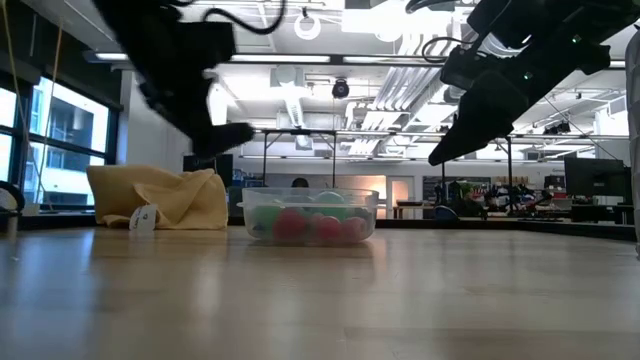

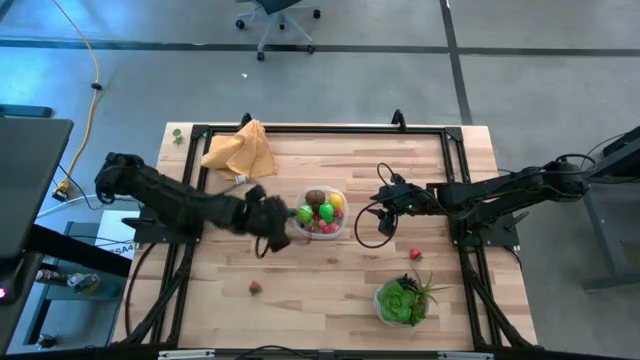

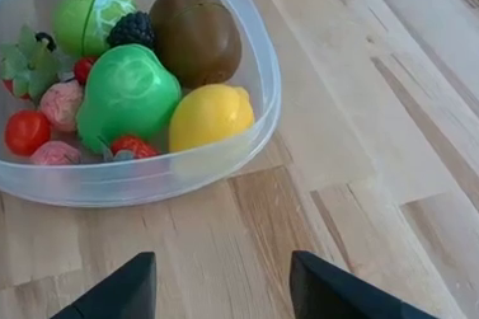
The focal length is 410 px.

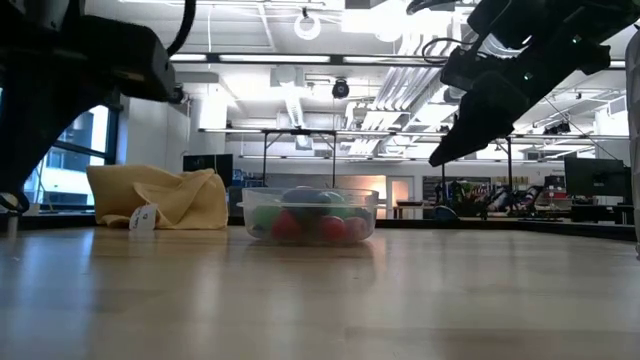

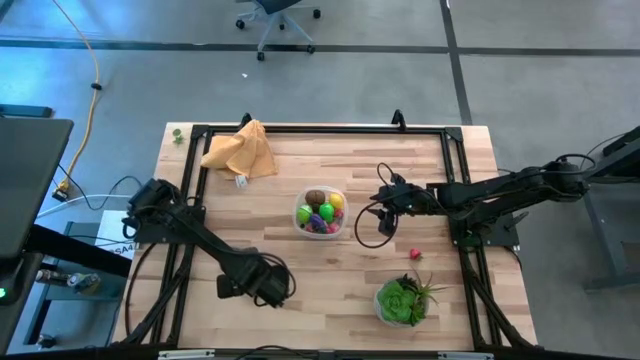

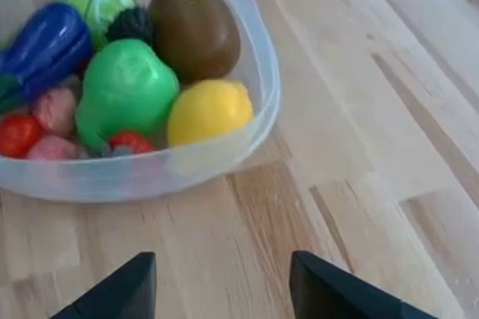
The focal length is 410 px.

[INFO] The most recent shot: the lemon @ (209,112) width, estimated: 30 mm.
